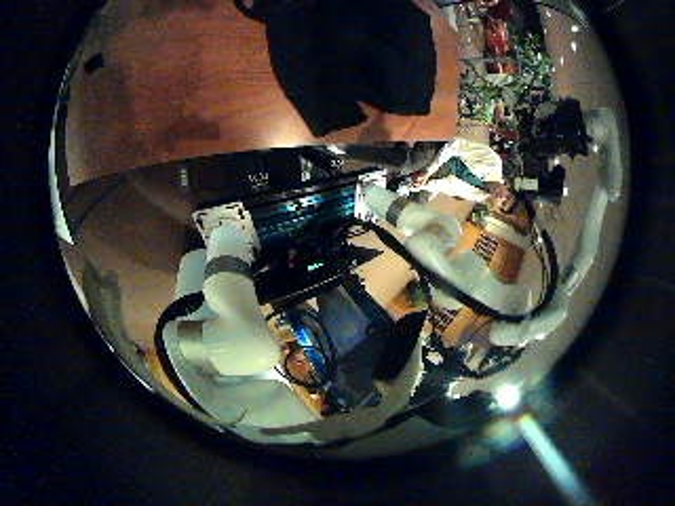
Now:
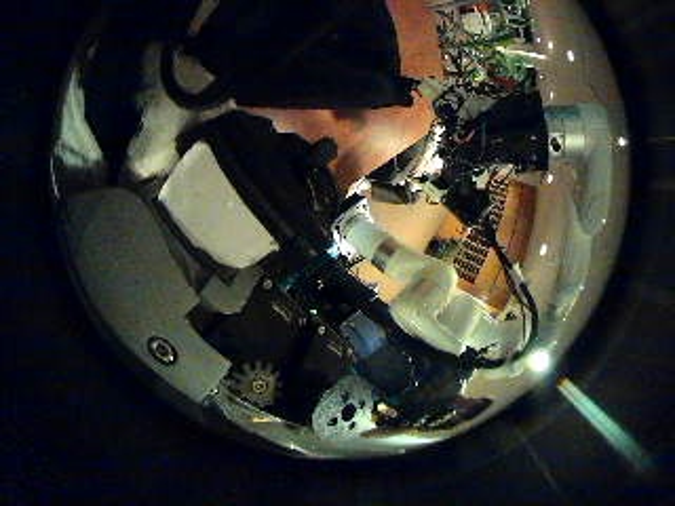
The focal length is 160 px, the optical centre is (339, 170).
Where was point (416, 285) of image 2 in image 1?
[428, 225]
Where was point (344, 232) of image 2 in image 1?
[364, 191]
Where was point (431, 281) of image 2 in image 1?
[440, 223]
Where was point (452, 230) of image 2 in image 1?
hidden
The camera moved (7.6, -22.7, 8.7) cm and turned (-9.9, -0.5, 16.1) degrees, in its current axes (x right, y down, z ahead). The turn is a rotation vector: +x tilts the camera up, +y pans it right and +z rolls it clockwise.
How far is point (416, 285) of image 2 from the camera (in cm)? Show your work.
Match in image 1: (428, 225)
Lens distortion: too large to triangulate
Depth: about 25.9 cm
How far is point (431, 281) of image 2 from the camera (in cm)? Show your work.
Match in image 1: (440, 223)
Lens distortion: too large to triangulate
Depth: about 25.0 cm
